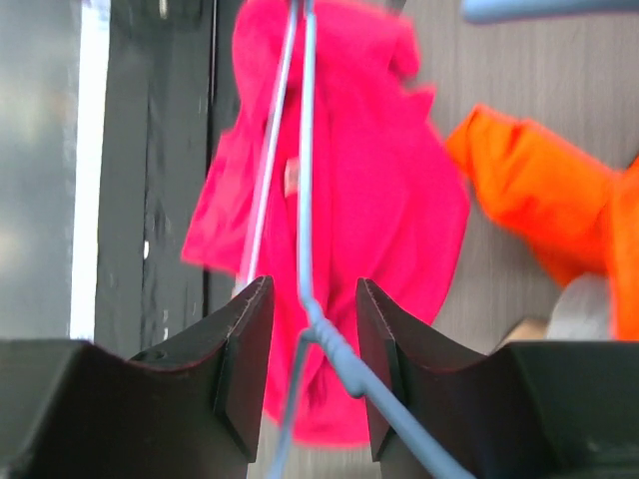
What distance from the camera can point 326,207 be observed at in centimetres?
37.3

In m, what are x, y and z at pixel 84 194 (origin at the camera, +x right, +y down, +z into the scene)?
(-0.236, -0.045, 0.386)

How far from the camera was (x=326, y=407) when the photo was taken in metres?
0.372

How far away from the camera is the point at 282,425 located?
1.255 feet

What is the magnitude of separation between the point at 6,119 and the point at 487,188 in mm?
486

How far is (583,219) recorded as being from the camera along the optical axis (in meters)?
0.361

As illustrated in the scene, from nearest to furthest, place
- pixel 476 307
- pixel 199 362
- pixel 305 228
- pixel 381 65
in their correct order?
pixel 199 362, pixel 305 228, pixel 381 65, pixel 476 307

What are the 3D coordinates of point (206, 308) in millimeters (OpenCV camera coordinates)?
(-118, 72, 401)

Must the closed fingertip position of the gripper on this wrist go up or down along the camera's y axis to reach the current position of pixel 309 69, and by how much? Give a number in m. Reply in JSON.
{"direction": "up", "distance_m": 0.174}

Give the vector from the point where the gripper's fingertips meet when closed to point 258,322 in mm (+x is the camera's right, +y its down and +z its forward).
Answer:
(-15, 6, -38)

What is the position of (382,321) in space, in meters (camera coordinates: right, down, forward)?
(0.016, 0.021, 0.098)

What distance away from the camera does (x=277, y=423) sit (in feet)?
1.307

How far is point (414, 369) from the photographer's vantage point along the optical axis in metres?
0.062

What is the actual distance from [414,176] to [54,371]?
0.374m

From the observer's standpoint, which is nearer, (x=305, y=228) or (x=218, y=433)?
(x=218, y=433)

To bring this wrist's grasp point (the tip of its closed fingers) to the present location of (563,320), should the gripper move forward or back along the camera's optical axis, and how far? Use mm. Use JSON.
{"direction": "forward", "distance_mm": 114}

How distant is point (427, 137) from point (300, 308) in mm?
207

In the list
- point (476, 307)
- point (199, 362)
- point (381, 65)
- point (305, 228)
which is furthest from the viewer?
point (476, 307)

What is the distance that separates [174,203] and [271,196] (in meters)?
0.106

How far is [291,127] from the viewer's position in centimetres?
35.9

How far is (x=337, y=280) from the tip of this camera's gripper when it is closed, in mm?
225

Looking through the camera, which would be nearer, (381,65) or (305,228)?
(305,228)

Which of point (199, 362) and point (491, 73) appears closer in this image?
point (199, 362)

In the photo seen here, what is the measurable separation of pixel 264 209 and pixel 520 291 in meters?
0.291

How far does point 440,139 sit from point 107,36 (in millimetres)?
362

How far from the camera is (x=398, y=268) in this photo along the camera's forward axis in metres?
0.385

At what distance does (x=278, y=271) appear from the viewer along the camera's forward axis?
0.372 m
